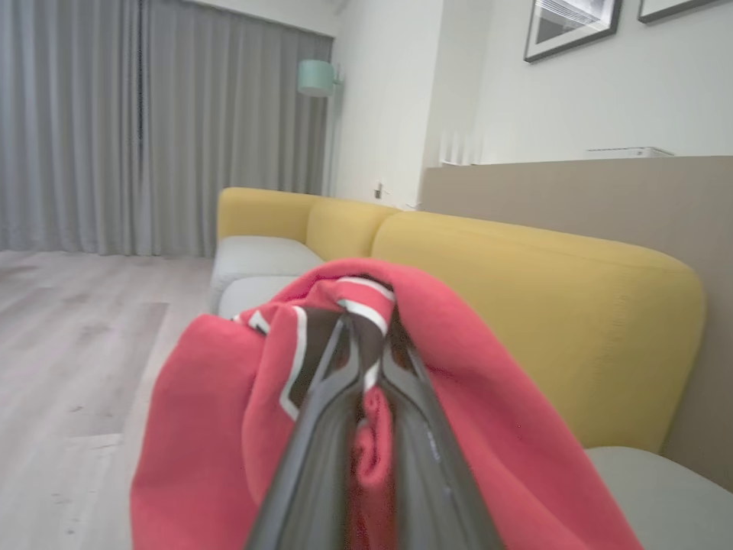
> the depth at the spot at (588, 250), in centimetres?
76.4 cm.
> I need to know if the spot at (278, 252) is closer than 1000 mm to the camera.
nope
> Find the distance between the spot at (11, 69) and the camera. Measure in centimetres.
It's 260.2 cm away.
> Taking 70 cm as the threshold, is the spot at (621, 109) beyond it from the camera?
yep
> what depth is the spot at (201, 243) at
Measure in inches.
That's 130.6 in.
